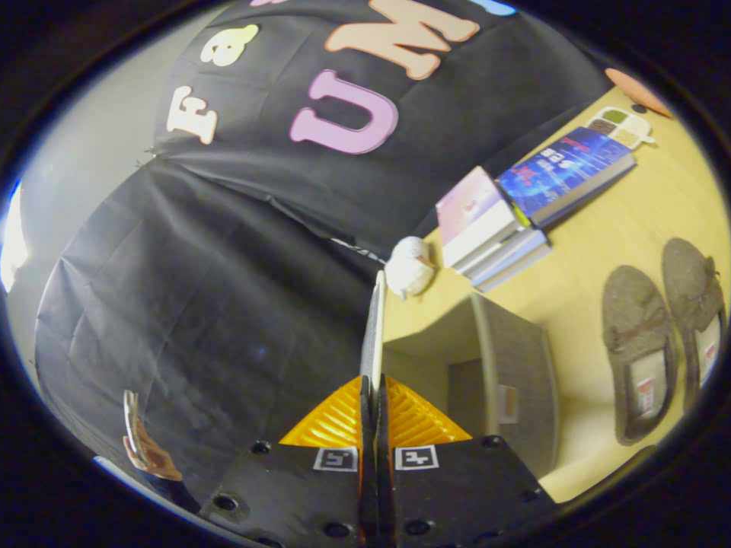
pixel (269, 425) z-depth - 55 centimetres
true distance pixel (309, 311) to pixel (324, 416) - 70 centimetres
pixel (416, 331) camera distance - 30 centimetres
